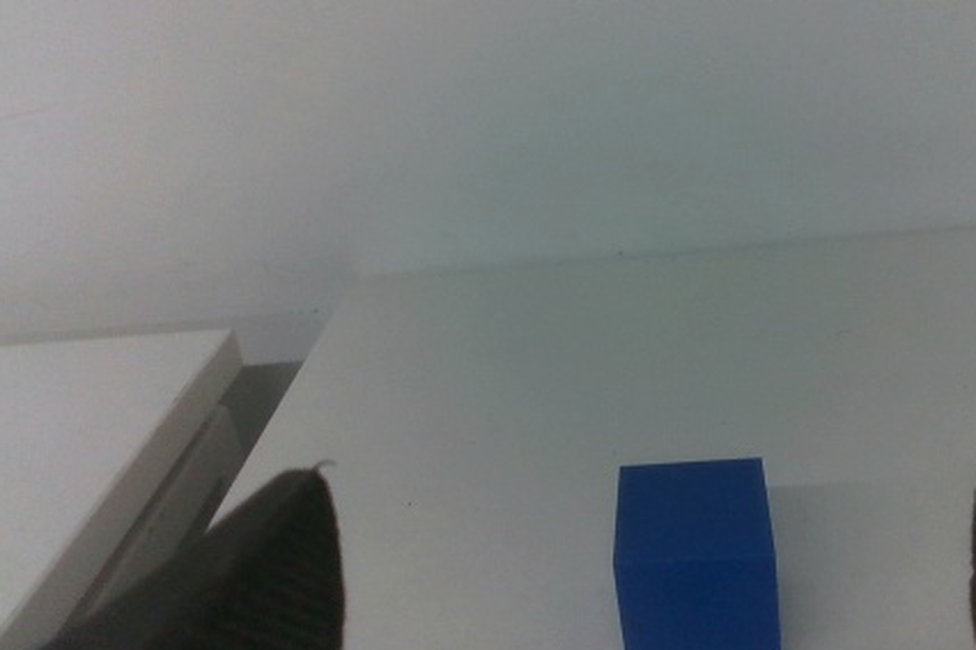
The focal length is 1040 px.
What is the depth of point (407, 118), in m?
0.598
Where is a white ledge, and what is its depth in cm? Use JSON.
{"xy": [95, 455], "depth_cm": 49.1}
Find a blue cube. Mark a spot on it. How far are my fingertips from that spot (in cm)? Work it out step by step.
Where the fingertips would meet: pixel (655, 540), depth ≈ 11.9 cm
Blue cube: pixel (694, 561), depth ≈ 30.8 cm
Ahead = object depth - fingertip depth = 30.8 - 11.9 = 18.9 cm
Right of the fingertips ≈ 1.8 cm
Down from the fingertips ≈ 5.5 cm
Straight-line distance = √(ahead² + right² + down²) = √(18.9² + 1.8² + 5.5²) = 19.8 cm
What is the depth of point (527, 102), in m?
0.592
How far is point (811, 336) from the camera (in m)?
0.529
